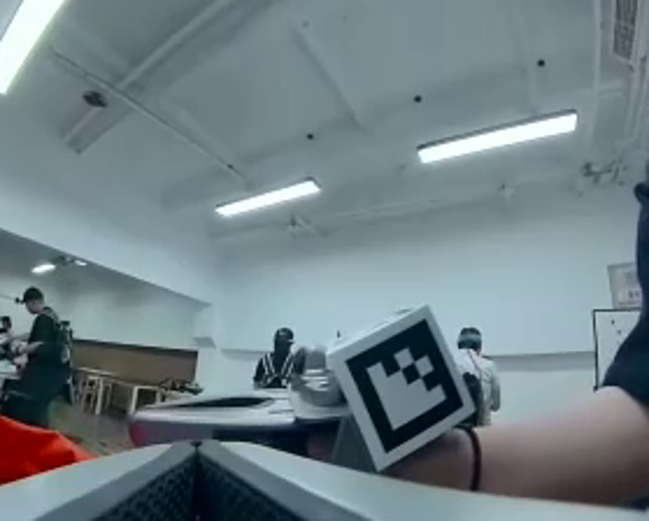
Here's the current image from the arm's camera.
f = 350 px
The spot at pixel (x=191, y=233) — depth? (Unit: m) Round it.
From the viewpoint of this photo, the spot at pixel (x=191, y=233) is 4.77 meters away.

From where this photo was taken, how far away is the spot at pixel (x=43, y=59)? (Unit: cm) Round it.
From the lens, the spot at pixel (x=43, y=59) is about 216 centimeters away.

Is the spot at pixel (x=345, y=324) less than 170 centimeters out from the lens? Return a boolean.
false

